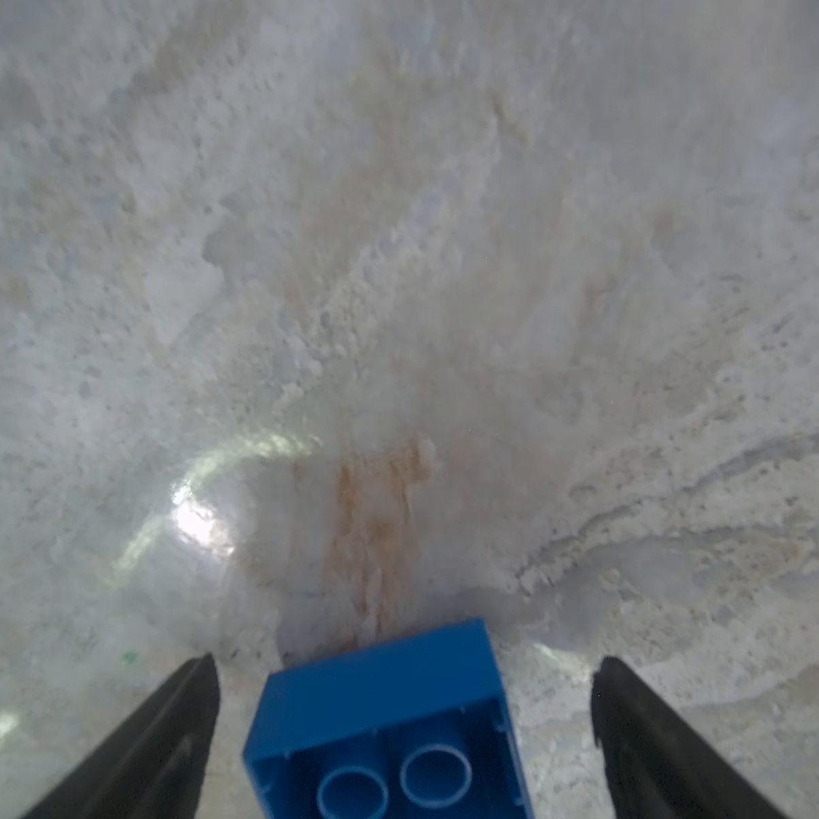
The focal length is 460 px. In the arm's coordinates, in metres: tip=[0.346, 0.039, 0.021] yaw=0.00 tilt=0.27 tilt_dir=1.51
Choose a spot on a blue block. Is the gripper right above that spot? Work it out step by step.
Blue block: pixel (357, 740)
Spot straight below the gripper: (400, 685)
Gap right in the image: about -0.009 m
Gap up in the image: about -0.005 m
Image right, in the arm's axes = (cos(yaw), sin(yaw)) = (cos(0.00), sin(0.00)) = (1.000, 0.000)
Image up, in the arm's axes = (-sin(yaw), cos(yaw)) = (0.000, 1.000)
Move = gap right * image right + gap up * image up = -0.009 * (1.000, 0.000) + (-0.005) * (0.000, 1.000) = (-0.009, -0.005) m
New position = tip + move = (0.346, 0.039) + (-0.009, -0.005) = (0.337, 0.034) m
Distance to move = sqrt((-0.009)^2 + (-0.005)^2) = 0.010 m
Lined up (within 0.02 m)? 0.010 < 0.02, so yes
